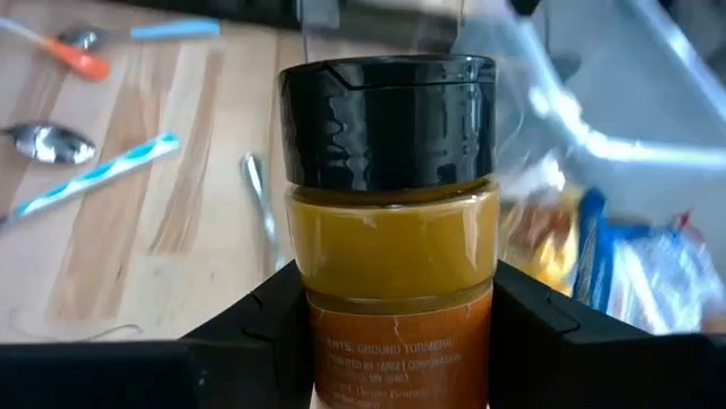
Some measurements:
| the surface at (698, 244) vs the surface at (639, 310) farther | the surface at (698, 244) |
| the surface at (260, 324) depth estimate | 6.2 centimeters |
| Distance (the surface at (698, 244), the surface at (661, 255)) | 4.2 centimeters |
